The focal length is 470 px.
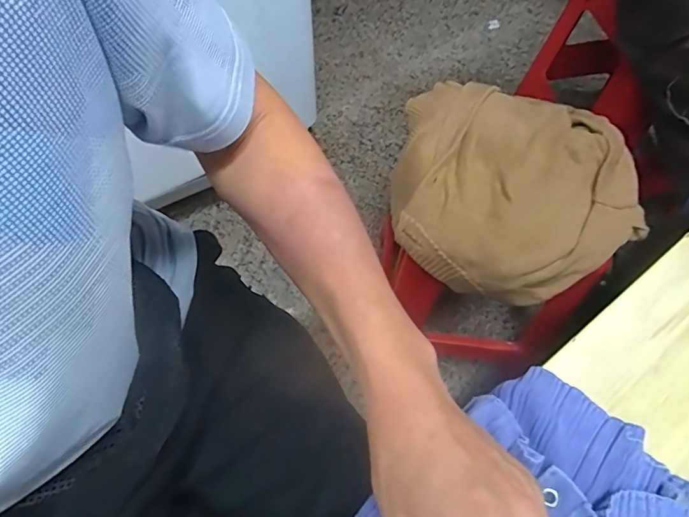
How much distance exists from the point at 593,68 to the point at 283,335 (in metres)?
1.14

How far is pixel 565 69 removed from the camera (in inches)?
48.98

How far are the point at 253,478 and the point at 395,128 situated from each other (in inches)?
43.18

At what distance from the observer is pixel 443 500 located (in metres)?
0.23

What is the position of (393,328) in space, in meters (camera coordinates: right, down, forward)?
(0.030, 0.043, 0.291)

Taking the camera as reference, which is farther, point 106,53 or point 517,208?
point 517,208

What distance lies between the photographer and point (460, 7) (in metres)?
1.60

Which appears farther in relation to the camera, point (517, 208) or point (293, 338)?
point (517, 208)

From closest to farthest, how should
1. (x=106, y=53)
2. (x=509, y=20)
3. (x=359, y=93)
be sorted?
(x=106, y=53)
(x=359, y=93)
(x=509, y=20)

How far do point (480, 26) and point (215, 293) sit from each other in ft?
4.76

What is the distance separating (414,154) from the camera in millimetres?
725

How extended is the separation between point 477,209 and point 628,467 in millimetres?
405

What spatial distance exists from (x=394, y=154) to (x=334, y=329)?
1.08 m

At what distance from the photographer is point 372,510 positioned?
28.3 centimetres

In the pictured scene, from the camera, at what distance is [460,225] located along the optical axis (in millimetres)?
638

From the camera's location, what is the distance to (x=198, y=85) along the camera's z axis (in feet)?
0.89

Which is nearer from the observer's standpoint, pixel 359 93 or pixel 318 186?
pixel 318 186

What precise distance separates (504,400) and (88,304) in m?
0.26

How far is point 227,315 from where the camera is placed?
17.46 inches

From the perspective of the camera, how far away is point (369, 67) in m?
1.46

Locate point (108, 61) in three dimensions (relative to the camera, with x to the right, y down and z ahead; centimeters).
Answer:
(-11.1, -9.3, 22.2)

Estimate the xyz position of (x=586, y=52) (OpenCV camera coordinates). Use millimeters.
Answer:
(596, -508, 1165)

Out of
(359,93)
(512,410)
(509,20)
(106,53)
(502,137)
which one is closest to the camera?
(106,53)
